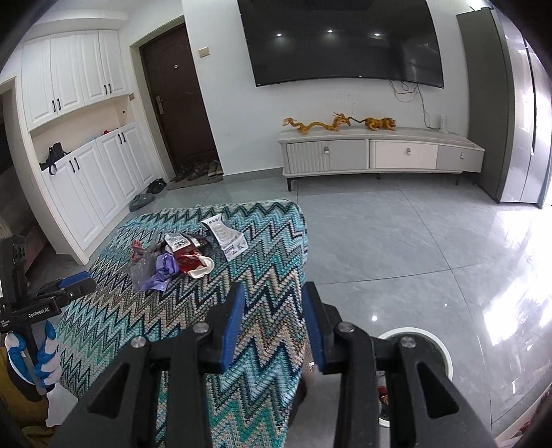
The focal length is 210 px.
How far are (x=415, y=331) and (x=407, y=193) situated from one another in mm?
1237

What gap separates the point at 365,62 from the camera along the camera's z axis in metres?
1.063

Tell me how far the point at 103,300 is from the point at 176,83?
2.566m

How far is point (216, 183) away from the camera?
203.7 cm

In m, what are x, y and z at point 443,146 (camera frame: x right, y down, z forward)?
(1.303, -0.659, 1.128)

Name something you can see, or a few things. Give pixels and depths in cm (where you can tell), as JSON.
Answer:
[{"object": "grey tall cabinet", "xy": [490, 103]}, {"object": "white round bin", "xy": [435, 348]}, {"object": "white TV cabinet", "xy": [380, 155], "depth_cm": 131.6}]

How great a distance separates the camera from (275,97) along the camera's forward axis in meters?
1.388

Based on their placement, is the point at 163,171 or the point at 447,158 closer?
the point at 447,158

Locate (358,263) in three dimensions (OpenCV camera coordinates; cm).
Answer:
(39.8, 14.4, 92.6)

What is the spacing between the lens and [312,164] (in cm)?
143.3

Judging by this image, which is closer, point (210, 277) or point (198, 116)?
point (210, 277)

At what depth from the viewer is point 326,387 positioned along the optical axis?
52.9cm

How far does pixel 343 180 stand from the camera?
159.9 centimetres

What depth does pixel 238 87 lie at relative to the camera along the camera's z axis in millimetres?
1368

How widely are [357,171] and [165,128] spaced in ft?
7.731

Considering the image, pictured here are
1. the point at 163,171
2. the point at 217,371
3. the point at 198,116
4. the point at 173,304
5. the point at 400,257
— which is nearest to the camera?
the point at 217,371

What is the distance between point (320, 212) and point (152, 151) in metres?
2.215

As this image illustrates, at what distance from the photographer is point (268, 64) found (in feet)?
3.872
